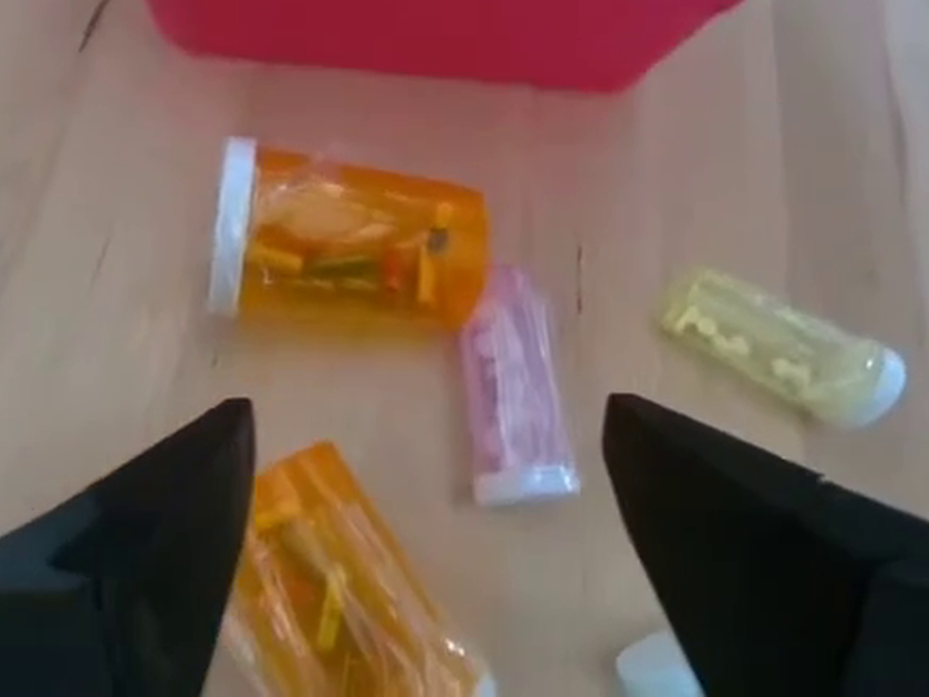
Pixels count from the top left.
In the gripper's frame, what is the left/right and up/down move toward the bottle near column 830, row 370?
Right 0.122 m, down 0.028 m
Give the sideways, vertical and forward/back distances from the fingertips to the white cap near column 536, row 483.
Right 0.029 m, down 0.040 m, forward 0.044 m
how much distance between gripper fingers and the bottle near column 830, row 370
0.149 m
